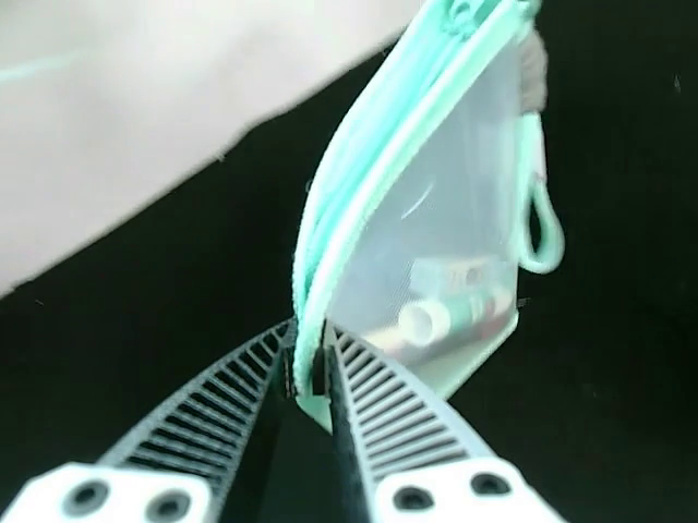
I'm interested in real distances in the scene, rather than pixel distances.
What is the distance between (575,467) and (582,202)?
6.34 inches

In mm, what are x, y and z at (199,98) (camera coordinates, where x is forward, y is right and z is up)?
(393, -109, 123)

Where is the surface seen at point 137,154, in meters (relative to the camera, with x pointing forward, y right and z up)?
(0.396, -0.158, 0.080)

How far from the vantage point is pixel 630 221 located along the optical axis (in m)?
0.305

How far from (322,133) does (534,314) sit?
0.198m

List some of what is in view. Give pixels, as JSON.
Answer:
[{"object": "translucent mint-trimmed plastic pouch", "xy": [436, 218]}]

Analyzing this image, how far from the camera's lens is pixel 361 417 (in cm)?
9.5

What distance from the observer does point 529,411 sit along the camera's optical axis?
0.993 ft

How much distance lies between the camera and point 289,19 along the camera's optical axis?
15.37 inches

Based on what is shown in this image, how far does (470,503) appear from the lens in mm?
72

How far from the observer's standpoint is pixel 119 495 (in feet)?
0.239

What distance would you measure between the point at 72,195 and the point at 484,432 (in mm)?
350

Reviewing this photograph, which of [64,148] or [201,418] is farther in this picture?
[64,148]

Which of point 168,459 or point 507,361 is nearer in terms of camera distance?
point 168,459

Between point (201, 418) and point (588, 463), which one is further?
point (588, 463)

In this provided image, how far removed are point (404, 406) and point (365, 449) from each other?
1.4 centimetres

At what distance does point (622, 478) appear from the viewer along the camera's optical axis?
27.8cm

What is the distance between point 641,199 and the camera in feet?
1.003
